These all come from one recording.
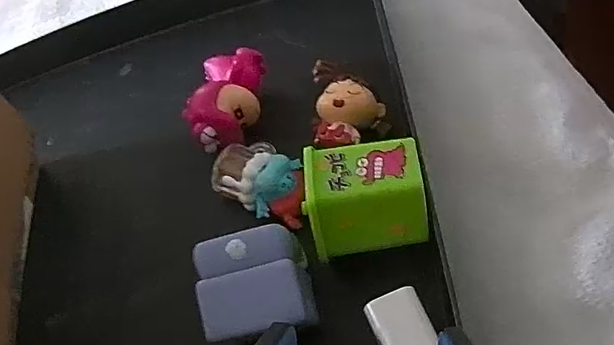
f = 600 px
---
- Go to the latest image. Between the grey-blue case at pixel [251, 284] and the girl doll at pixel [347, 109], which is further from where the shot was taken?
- The girl doll is further away.
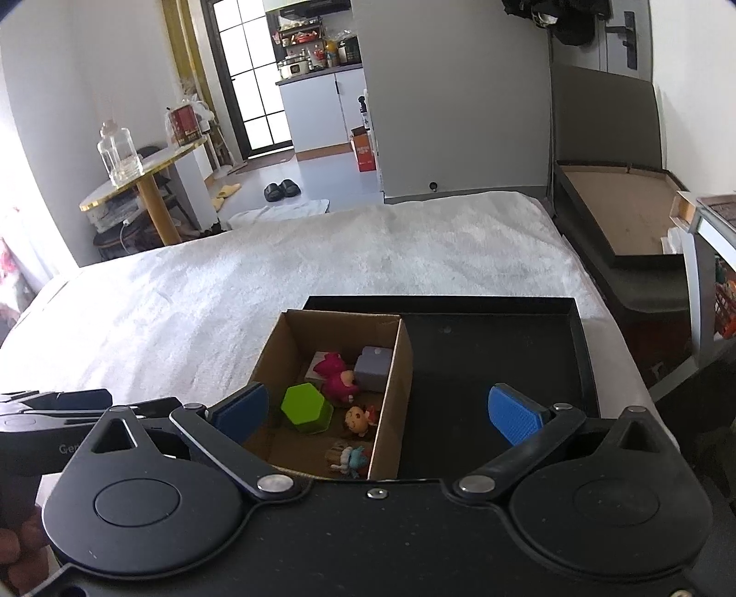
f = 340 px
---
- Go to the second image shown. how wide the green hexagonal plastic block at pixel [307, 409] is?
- About 66 mm.
